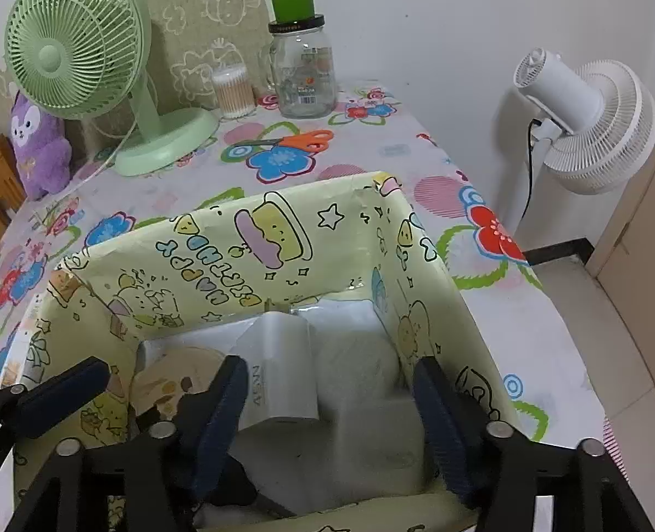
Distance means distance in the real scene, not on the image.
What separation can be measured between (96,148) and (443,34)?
67.3 centimetres

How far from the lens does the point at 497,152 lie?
0.69 meters

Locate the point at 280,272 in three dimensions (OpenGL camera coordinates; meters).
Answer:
(-0.026, -0.003, -0.188)

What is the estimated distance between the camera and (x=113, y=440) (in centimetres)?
14.8

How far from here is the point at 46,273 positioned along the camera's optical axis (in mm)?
302

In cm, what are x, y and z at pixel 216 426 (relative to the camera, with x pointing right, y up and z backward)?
(-3.0, -4.3, -8.0)

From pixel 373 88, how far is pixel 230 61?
240 mm

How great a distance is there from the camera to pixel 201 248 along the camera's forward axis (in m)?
0.17

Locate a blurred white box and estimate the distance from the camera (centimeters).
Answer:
(371, 412), 13.3 centimeters

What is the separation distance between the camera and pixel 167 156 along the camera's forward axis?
0.40 m

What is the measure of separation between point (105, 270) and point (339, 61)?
0.51 m

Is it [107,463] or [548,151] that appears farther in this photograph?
[548,151]

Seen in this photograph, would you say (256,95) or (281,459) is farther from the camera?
(256,95)

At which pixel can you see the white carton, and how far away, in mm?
[280, 374], 152 mm

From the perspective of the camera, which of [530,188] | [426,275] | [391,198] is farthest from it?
[530,188]

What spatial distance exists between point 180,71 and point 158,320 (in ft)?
1.53

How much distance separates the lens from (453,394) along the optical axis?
0.09 metres

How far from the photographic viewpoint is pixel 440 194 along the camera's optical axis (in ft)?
0.98

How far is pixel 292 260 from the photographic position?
184 mm
